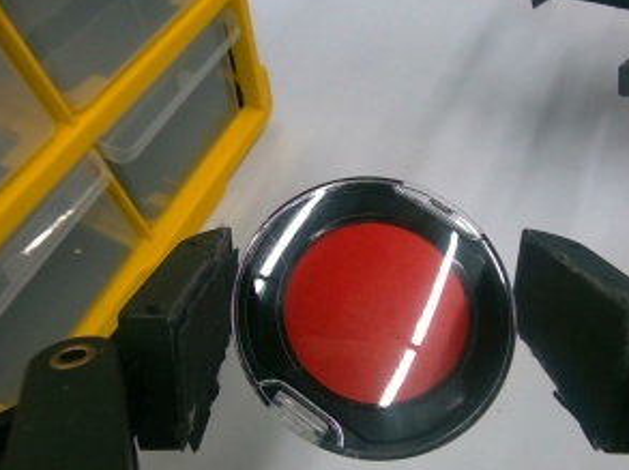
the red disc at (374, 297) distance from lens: 9 centimetres
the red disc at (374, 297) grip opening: 3 centimetres
